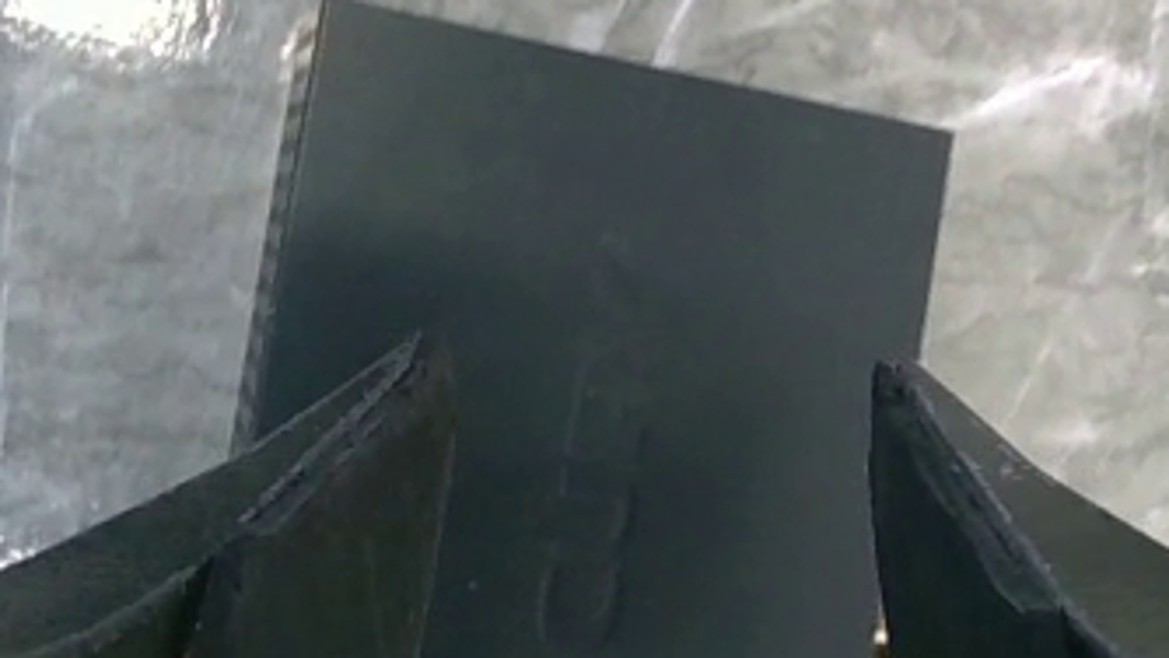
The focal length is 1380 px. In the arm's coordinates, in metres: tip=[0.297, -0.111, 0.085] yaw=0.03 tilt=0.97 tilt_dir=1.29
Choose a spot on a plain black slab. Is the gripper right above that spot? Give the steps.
Plain black slab: at (666, 267)
Spot straight below the gripper: (534, 354)
Gap right in the image ≈ 0.019 m
Gap up in the image ≈ 0.012 m
Image right, in the arm's axes = (cos(yaw), sin(yaw)) = (cos(0.03), sin(0.03)) = (1.000, 0.030)
Image up, in the arm's axes = (-sin(yaw), cos(yaw)) = (-0.030, 1.000)
Move = gap right × image right + gap up × image up = 0.019 × (1.000, 0.030) + 0.012 × (-0.030, 1.000) = (0.019, 0.013) m
Target = tip + move = (0.297, -0.111) + (0.019, 0.013) = (0.316, -0.098) m
Distance to move = √(0.019² + 0.013²) = 0.023 m
Lined up (within 0.02 m)? 0.023 ≥ 0.02, so no
